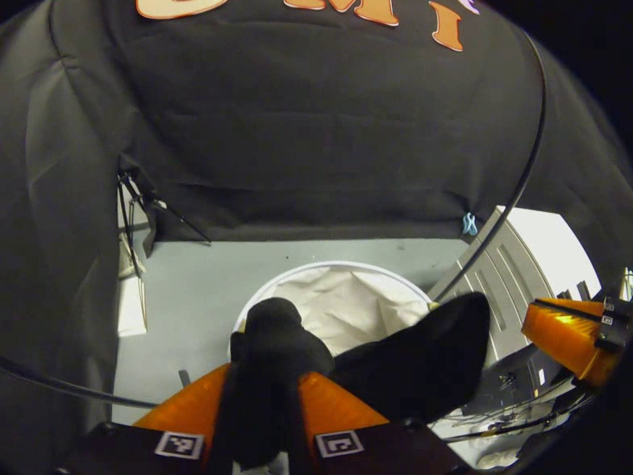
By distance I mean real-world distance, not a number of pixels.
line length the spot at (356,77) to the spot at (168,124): 0.597m
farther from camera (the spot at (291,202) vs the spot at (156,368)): the spot at (291,202)
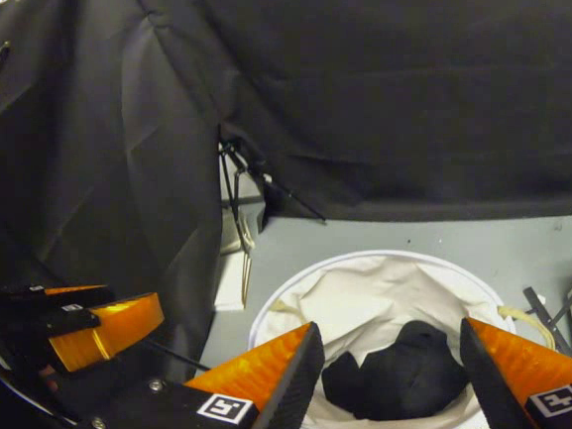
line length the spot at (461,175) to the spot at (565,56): 0.531m
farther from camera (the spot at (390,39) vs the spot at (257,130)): the spot at (257,130)
